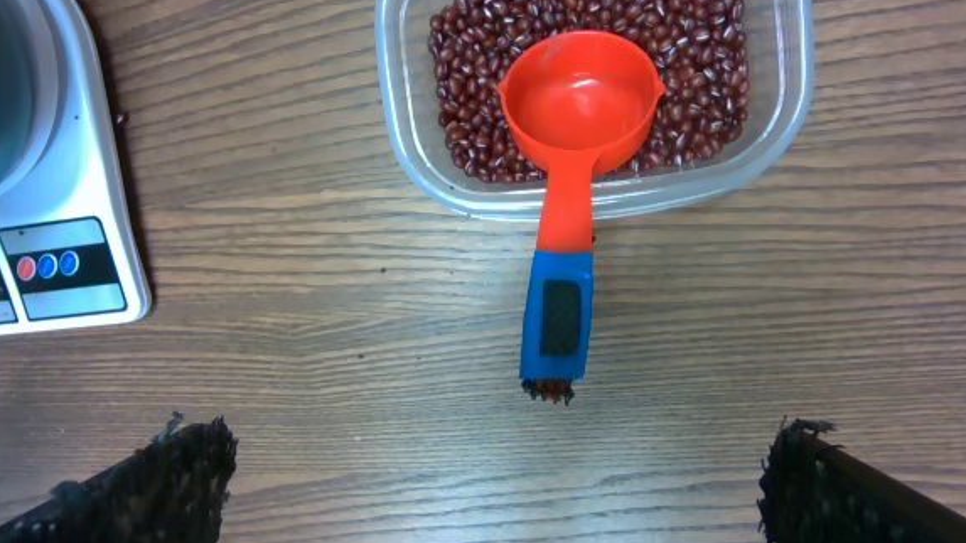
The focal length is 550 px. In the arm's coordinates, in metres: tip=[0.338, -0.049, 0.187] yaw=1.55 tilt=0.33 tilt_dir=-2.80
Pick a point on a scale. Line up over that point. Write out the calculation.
Scale: at (58, 275)
Where the gripper would land: (539, 321)
Offset right in the picture ~ -0.281 m
Offset up in the picture ~ -0.005 m, after correcting for the viewing angle (in raw pixels, the point is above the landing spot)
Picture right, in the arm's axes = (cos(yaw), sin(yaw)) = (cos(1.55), sin(1.55)) = (0.021, 1.000)
Picture up, in the arm's axes = (-sin(yaw), cos(yaw)) = (-1.000, 0.021)
Move = offset right * picture right + offset up * picture up = -0.281 * (0.021, 1.000) + (-0.005) * (-1.000, 0.021) = (-0.001, -0.281) m
Target = tip + move = (0.338, -0.049) + (-0.001, -0.281) = (0.337, -0.330) m
Distance to move = sqrt((-0.001)**2 + (-0.281)**2) = 0.281 m
Lined up to begin with (within 0.02 m)? 0.281 >= 0.02, so no
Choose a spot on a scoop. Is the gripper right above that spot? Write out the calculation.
Scoop: at (582, 85)
Where the gripper would land: (539, 321)
Offset right in the picture ~ 0.013 m
Offset up in the picture ~ 0.092 m
Picture right, in the arm's axes = (cos(yaw), sin(yaw)) = (cos(1.55), sin(1.55)) = (0.021, 1.000)
Picture up, in the arm's axes = (-sin(yaw), cos(yaw)) = (-1.000, 0.021)
Move = offset right * picture right + offset up * picture up = 0.013 * (0.021, 1.000) + 0.092 * (-1.000, 0.021) = (-0.092, 0.015) m
Target = tip + move = (0.338, -0.049) + (-0.092, 0.015) = (0.246, -0.034) m
Distance to move = sqrt((-0.092)**2 + 0.015**2) = 0.093 m
Lined up (within 0.02 m)? 0.093 >= 0.02, so no
